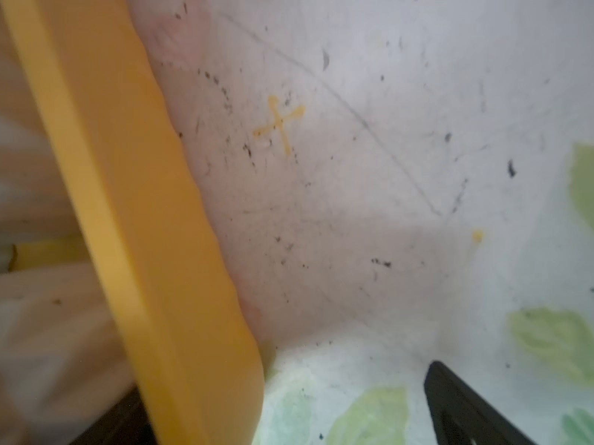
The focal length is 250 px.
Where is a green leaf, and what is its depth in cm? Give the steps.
Location: (372, 422)
Edge pixels: (340, 416), (407, 416)
Size in pixels = 407 - 340 = 67 px
Real size ≈ 3.1 cm
Distance = focal length * real size / size in pixels = 250 * 3.1 / 67 = 11.6 cm
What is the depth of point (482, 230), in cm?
10.2
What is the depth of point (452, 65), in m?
0.100
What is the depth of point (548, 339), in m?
0.100
